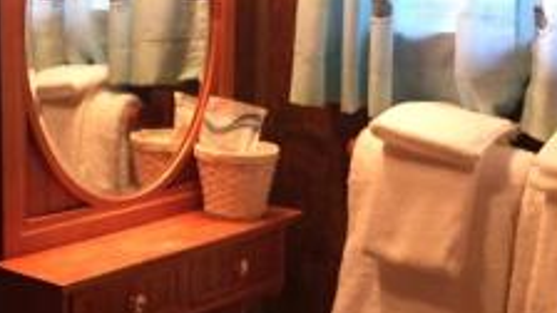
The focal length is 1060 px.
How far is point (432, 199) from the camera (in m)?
1.659
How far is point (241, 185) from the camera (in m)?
1.838
